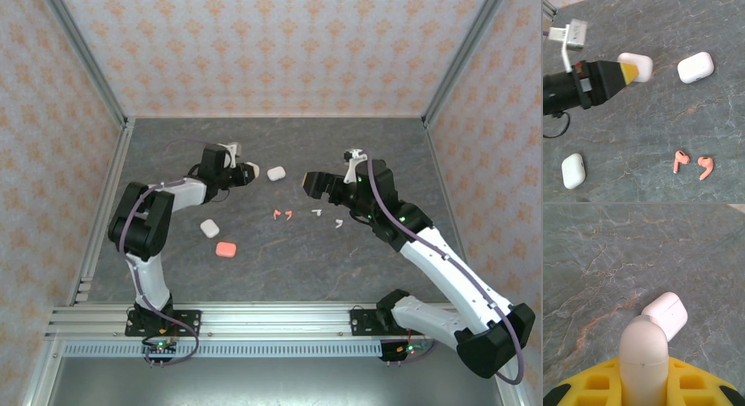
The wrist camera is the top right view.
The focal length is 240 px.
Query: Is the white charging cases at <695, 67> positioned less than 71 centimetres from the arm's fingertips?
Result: yes
